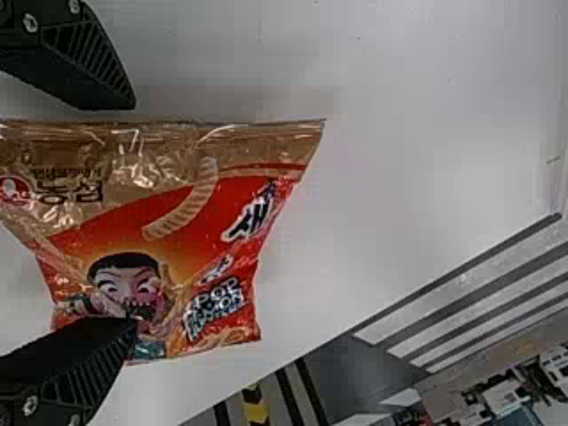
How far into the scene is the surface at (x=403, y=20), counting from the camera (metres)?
Approximately 0.22 m.
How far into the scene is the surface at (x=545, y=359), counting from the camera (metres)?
Approximately 7.55 m.
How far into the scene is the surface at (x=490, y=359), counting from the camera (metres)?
Approximately 6.01 m.
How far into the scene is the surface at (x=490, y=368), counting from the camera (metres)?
Approximately 6.25 m.
